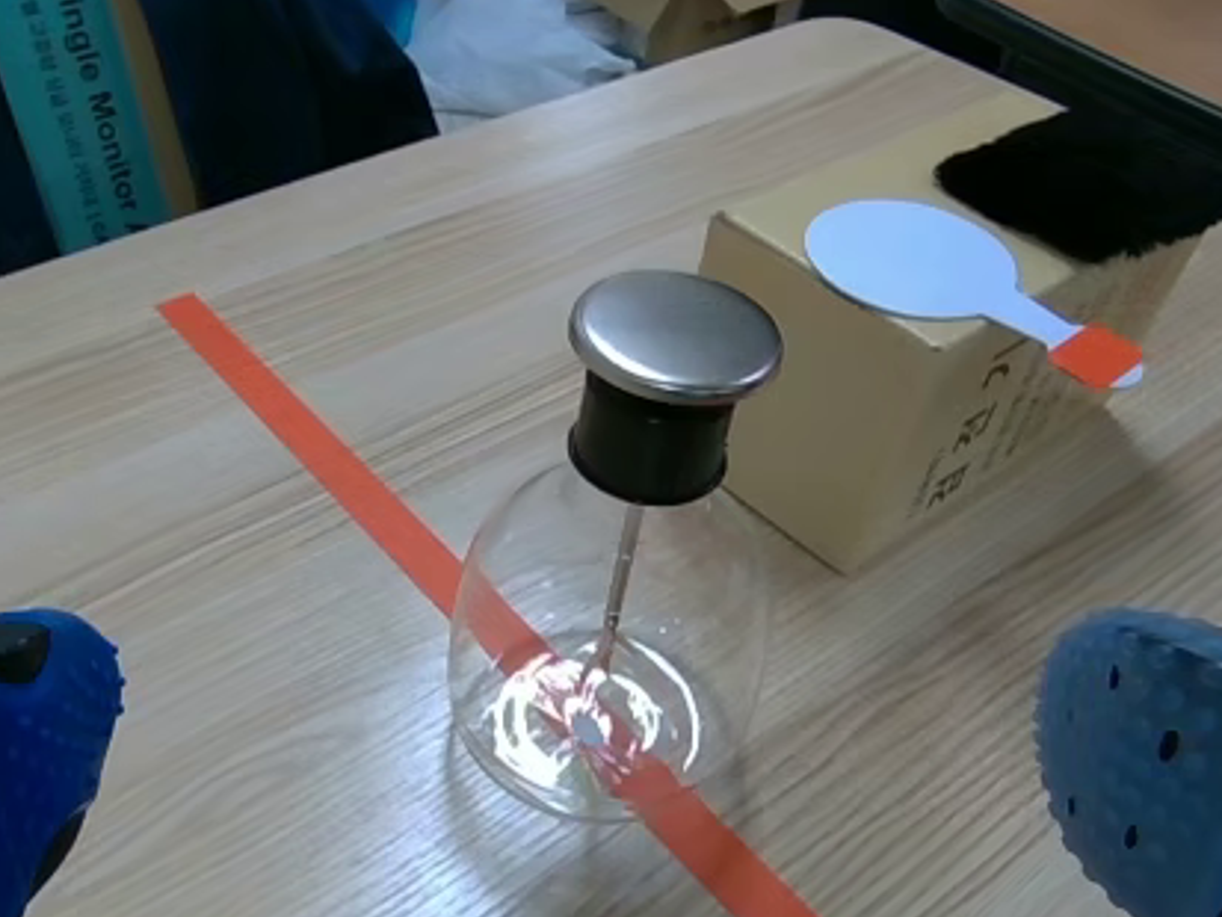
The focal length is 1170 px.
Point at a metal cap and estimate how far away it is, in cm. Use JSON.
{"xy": [679, 338], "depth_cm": 26.2}
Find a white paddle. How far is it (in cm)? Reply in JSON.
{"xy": [909, 261], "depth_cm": 37.8}
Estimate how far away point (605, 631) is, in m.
0.311
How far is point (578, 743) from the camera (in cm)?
33.5
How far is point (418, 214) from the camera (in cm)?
58.2
